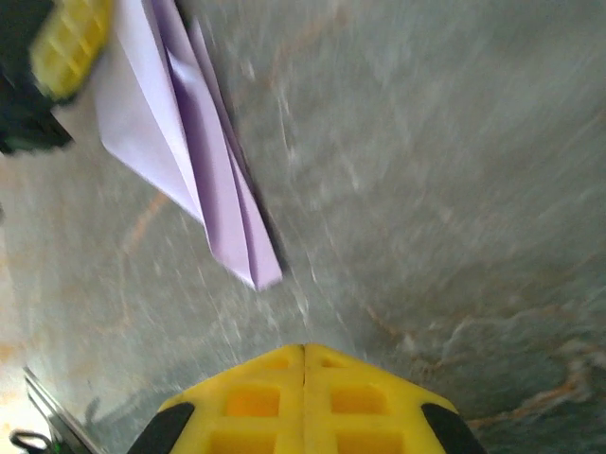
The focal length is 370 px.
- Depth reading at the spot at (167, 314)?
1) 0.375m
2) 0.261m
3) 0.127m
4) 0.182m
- 4
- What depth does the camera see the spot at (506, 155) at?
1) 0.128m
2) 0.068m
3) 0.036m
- 2
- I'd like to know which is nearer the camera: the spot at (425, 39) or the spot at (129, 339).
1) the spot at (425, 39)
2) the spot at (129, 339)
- 1
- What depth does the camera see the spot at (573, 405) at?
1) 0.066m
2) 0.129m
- 1
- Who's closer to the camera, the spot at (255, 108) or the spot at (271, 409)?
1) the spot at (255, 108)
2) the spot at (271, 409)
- 2
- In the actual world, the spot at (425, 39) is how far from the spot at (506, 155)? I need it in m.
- 0.029m
